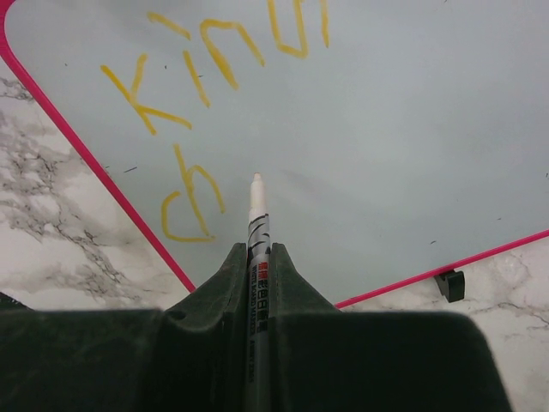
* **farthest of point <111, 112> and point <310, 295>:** Point <111, 112>
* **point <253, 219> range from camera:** 15.4 centimeters
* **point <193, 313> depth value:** 7.9 centimeters
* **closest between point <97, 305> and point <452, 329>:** Point <452, 329>
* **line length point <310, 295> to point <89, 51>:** 16.8 centimeters
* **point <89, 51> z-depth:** 17.0 centimeters
